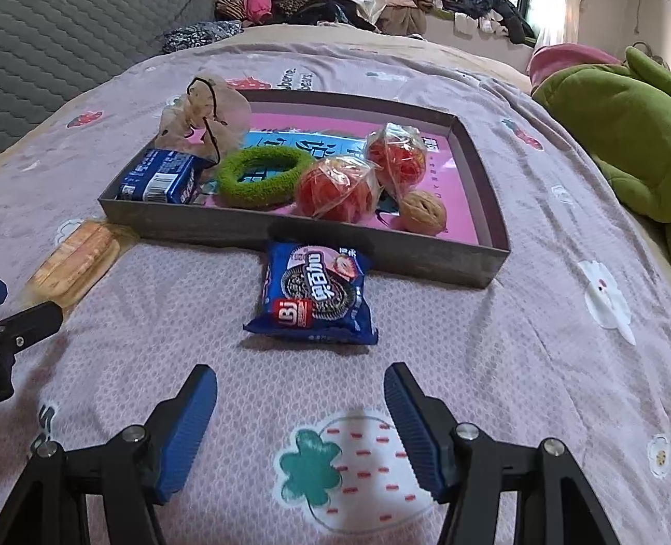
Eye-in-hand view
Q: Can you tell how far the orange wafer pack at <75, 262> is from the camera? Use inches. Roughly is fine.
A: 6 in
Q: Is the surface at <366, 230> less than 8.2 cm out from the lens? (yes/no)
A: no
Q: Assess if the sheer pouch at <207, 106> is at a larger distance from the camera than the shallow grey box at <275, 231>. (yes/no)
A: yes
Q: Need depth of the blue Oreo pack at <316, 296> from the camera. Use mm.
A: 161 mm
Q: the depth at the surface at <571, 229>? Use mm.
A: 260 mm
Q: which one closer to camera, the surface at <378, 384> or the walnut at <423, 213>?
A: the surface at <378, 384>
